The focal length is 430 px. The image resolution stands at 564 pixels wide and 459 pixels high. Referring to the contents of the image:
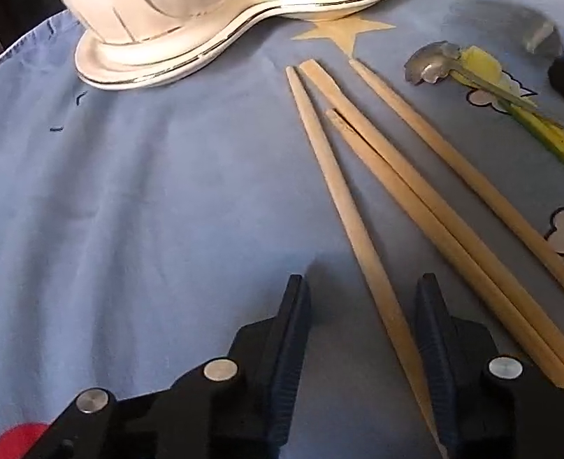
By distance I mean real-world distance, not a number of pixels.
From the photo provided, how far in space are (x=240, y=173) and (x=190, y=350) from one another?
6.8cm

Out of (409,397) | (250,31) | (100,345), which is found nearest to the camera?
(409,397)

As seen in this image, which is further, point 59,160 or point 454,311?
point 59,160

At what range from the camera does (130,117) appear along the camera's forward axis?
0.610 feet

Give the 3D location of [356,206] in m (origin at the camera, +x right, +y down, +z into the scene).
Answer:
(0.025, -0.008, 0.145)

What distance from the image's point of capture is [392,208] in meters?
0.142

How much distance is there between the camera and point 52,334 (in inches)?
5.25

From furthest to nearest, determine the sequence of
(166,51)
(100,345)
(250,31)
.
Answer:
(250,31), (166,51), (100,345)

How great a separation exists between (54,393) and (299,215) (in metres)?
0.106

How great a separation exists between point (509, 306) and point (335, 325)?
0.171ft

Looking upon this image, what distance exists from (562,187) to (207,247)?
0.131m

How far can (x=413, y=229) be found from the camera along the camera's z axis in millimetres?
137

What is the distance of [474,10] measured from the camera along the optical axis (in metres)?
0.199

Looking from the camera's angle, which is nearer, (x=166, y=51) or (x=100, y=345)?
(x=100, y=345)

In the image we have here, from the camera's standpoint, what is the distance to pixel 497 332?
0.372 ft

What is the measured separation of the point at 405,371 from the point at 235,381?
5.6cm

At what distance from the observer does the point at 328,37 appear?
200mm

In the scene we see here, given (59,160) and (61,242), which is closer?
(61,242)

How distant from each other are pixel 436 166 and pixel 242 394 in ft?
0.359

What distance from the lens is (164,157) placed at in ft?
0.560

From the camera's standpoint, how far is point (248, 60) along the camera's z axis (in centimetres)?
19.6

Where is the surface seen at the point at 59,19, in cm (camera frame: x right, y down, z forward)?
(-16.1, -13.5, 24.3)

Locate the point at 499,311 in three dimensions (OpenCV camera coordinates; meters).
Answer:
(0.063, 0.026, 0.114)
